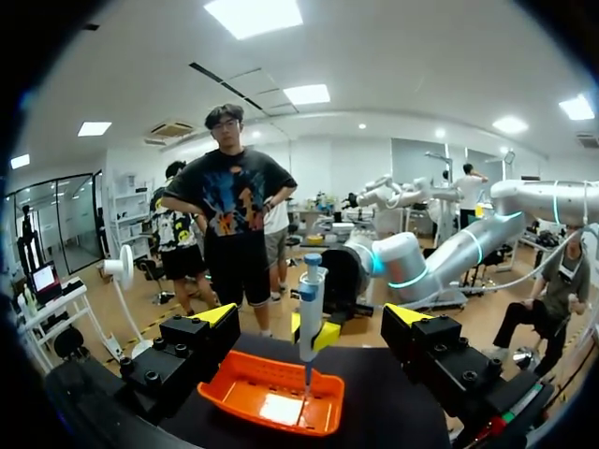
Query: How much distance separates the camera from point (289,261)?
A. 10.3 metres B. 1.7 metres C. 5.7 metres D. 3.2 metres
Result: D.
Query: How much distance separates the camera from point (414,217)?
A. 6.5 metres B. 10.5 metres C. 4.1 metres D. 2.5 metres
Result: C.
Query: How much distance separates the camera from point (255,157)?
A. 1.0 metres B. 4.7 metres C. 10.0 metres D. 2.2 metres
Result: A.
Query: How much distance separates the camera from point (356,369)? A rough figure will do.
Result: 0.4 metres
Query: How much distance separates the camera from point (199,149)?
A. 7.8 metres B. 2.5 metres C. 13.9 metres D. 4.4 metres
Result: D.
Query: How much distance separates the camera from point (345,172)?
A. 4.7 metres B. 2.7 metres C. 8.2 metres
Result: A.
